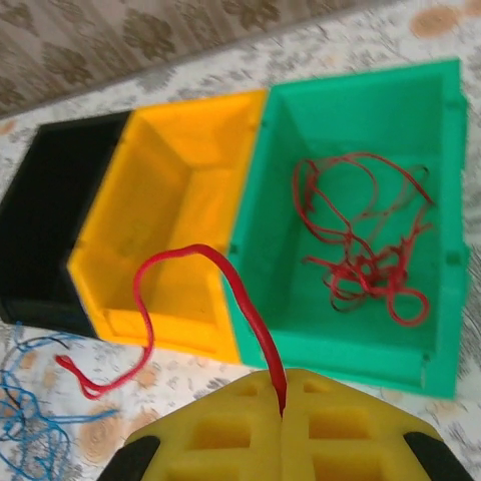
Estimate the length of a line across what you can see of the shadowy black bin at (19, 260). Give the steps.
Real span ≈ 18.0 cm
Opposite edges: (29, 325), (59, 123)
Span in the image = √((59 - 29)² + (325 - 123)²) = 204 px
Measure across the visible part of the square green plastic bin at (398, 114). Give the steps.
Real span ≈ 11.8 cm
Opposite edges: (242, 204), (462, 230)
Span in the image = √((462 - 242)² + (230 - 204)²) = 222 px
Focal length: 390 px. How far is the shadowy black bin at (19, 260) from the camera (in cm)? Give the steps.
Depth = focal length · real span / span in the image = 390 · 18.0 / 204 = 34.4 cm
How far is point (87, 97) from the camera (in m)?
0.51
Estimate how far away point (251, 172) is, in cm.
23.9
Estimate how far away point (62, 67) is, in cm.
53.5
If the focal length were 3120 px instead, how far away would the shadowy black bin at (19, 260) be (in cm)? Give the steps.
Depth = focal length · real span / span in the image = 3120 · 18.0 / 204 = 275.3 cm
